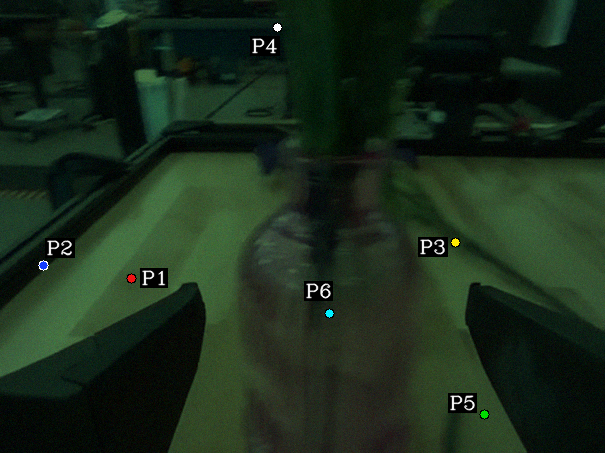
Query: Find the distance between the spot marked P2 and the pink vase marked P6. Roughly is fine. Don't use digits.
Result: twenty-five centimetres
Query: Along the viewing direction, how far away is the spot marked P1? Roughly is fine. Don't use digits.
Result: twenty-seven centimetres
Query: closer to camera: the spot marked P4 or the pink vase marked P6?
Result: the pink vase marked P6
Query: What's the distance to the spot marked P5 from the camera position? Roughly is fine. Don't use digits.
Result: eighteen centimetres
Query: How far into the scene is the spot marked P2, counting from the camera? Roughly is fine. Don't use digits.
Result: twenty-eight centimetres
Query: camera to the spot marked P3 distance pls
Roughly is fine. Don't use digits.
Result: thirty-two centimetres
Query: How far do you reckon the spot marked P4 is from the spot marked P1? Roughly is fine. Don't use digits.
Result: sixty-four centimetres
